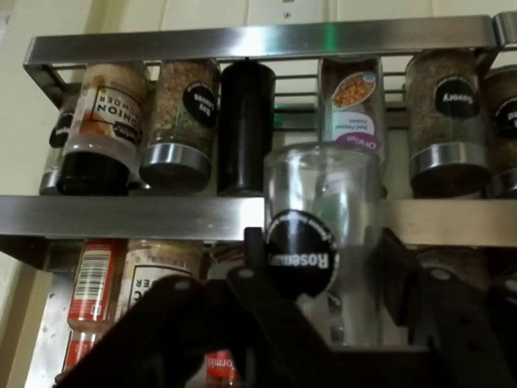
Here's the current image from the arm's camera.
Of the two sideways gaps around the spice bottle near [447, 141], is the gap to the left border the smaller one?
no
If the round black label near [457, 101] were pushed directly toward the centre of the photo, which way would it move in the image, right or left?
left
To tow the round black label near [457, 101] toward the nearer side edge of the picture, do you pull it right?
yes
